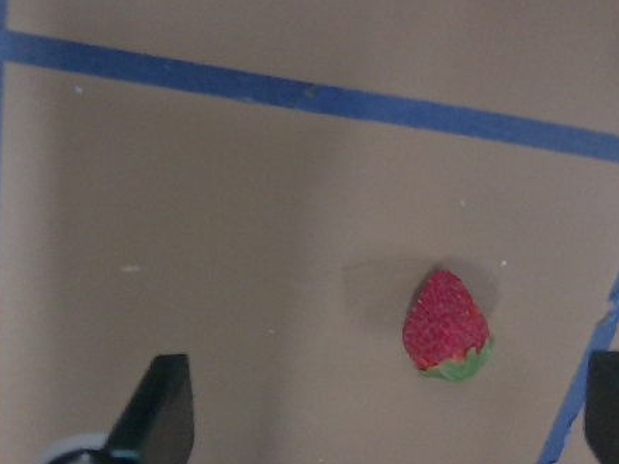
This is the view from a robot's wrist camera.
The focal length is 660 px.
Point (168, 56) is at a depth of 0.210 m.
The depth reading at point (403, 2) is 0.207 m.
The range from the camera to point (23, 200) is 0.227 m.
